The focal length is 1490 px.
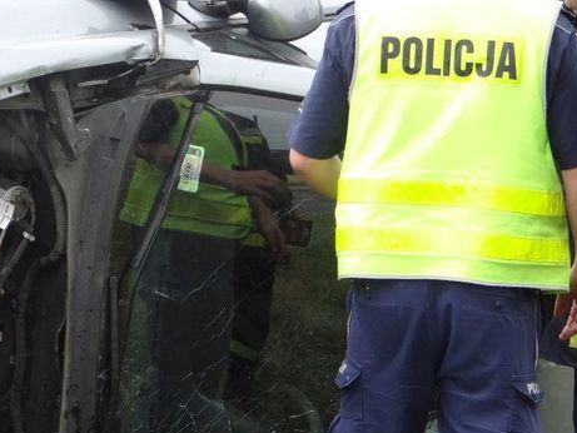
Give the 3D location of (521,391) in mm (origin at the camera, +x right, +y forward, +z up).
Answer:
(481, 3091, -361)

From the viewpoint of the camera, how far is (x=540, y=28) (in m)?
3.08

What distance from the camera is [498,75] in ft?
10.1

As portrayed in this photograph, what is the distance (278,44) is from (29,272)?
2.85 ft

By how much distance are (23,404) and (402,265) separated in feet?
3.03

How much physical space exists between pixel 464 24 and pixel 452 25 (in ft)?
0.08

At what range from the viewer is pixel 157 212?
10.6 ft

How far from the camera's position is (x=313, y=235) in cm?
349

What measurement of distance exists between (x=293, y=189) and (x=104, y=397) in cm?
66

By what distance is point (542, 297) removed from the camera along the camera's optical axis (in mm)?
3253

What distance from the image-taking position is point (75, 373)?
3153 millimetres

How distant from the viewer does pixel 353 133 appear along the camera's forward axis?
314 centimetres

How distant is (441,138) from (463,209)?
0.15 meters

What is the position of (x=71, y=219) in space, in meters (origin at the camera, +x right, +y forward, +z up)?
(-0.46, 3.17, -0.01)

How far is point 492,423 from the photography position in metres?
3.08

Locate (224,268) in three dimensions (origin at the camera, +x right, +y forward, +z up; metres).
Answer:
(-0.14, 3.33, -0.12)

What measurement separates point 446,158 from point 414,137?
0.26 feet

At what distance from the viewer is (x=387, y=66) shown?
309 centimetres
